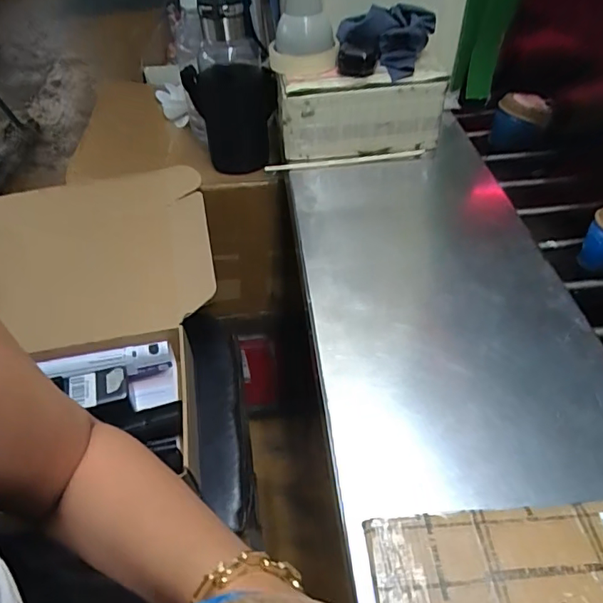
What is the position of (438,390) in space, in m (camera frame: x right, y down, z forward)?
(0.108, 0.071, 0.405)

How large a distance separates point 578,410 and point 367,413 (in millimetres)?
157

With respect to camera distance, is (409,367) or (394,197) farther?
(394,197)

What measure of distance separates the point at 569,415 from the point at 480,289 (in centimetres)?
13.9

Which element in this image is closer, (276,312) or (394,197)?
(394,197)

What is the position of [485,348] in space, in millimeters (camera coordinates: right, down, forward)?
(156, 41, 437)

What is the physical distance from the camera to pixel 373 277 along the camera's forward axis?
500 millimetres

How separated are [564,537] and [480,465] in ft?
0.21

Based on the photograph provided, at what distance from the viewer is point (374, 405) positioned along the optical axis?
398mm

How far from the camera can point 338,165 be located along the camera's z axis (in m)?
0.67

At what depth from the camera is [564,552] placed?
0.31m

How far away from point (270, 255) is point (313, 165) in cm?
25.6

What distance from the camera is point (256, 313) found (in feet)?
3.29

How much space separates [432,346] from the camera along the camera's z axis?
1.422ft

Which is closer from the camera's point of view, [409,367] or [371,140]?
[409,367]

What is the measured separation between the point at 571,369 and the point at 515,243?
15.6cm

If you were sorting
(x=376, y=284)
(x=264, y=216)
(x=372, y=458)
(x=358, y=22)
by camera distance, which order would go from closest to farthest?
(x=372, y=458) → (x=376, y=284) → (x=358, y=22) → (x=264, y=216)

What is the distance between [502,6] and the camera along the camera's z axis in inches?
28.73

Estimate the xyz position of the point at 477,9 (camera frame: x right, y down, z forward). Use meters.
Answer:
(0.236, -0.390, 0.716)

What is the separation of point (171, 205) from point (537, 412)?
22.22 inches

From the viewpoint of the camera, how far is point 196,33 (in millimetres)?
734

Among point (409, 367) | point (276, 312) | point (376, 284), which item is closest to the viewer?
point (409, 367)

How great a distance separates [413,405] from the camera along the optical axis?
0.40m
